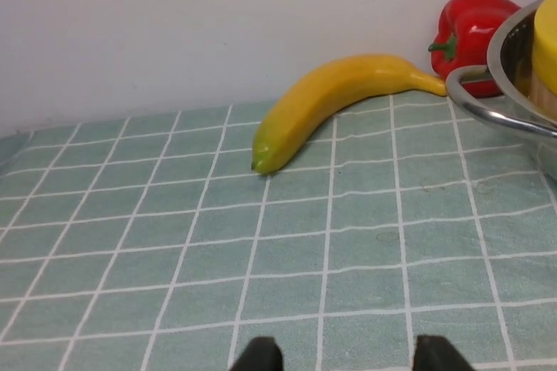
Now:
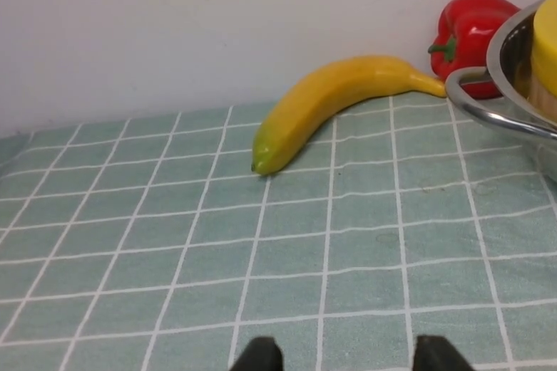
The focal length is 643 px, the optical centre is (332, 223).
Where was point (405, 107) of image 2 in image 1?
[405, 105]
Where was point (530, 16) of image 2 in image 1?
[530, 15]
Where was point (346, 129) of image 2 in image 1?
[347, 128]
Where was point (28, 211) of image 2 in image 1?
[28, 210]
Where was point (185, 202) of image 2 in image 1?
[184, 201]
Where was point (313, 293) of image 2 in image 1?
[313, 292]
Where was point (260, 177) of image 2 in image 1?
[260, 176]
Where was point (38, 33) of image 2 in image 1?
[38, 31]
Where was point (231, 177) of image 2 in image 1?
[231, 176]
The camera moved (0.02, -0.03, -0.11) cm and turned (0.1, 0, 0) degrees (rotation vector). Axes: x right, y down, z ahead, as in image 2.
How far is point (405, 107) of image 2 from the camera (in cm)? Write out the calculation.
In image 1: (405, 105)
Lens distortion: small
Corrected for the turn = (405, 105) rotated by (-0.1, 0, 0) degrees = (405, 106)
Parallax in y = 106 - 107 = -1 px, too small to triangulate
Depth by eye ≈ 52.2 cm
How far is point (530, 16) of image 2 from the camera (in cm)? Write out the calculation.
In image 1: (530, 15)
Lens distortion: small
Corrected for the turn = (530, 15) rotated by (-0.1, 0, 0) degrees = (530, 16)
Parallax in x = 530 - 530 = 0 px, too small to triangulate
Depth by eye ≈ 40.8 cm
